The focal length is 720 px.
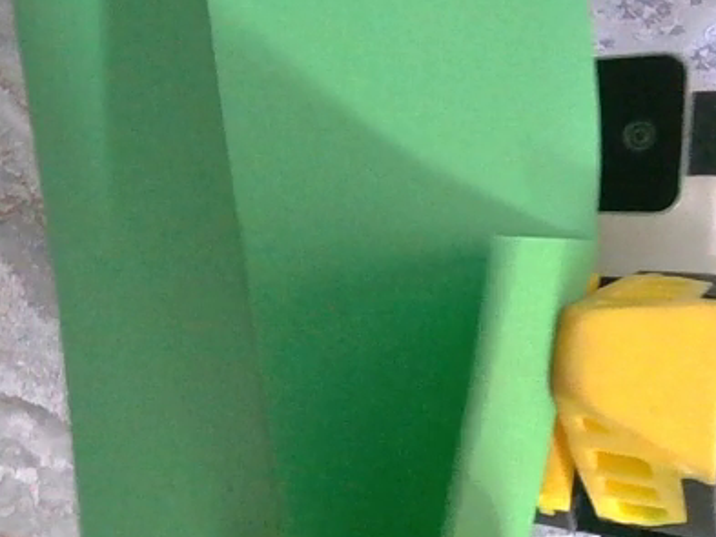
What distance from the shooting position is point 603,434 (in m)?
0.12

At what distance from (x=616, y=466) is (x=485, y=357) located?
0.05 meters

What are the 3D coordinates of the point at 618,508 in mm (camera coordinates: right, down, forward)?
(55, 51, 146)

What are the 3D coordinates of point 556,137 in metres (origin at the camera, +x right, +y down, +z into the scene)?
(0.036, -0.024, 0.132)

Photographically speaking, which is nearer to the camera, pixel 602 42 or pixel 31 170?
pixel 31 170

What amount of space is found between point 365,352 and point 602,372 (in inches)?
2.07

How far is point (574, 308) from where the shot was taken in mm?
121

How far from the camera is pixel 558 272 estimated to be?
0.399ft

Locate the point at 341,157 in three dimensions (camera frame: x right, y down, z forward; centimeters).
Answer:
(-0.2, -1.3, 8.8)

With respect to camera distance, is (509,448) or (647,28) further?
(647,28)

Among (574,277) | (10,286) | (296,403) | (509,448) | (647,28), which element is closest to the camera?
(296,403)

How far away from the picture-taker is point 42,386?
306mm

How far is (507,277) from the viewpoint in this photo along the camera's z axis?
4.14 inches

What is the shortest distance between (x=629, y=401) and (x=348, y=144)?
0.07 m

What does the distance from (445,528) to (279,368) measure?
0.03 meters

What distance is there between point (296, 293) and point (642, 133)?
0.14 meters

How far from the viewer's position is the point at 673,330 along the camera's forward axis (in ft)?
0.40

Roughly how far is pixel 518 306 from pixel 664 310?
1.29 inches

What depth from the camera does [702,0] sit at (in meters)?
0.68

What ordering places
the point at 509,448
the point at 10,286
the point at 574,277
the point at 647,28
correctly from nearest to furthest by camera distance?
the point at 509,448 → the point at 574,277 → the point at 10,286 → the point at 647,28

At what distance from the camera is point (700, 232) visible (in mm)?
196

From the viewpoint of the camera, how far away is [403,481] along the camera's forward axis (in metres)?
0.09

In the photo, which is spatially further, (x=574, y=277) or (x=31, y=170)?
(x=31, y=170)
